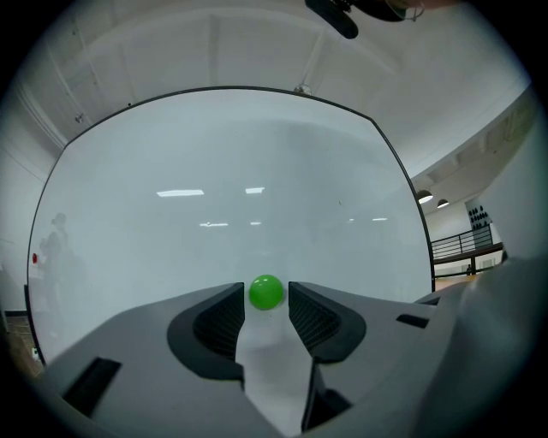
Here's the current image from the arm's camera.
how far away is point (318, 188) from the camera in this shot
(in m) about 0.149 m
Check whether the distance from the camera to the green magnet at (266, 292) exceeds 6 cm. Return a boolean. true
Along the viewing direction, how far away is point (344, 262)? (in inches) about 4.9 in
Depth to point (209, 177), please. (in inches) about 5.1 in
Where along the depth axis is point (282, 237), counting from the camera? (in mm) about 122 mm
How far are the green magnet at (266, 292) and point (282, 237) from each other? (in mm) about 51 mm
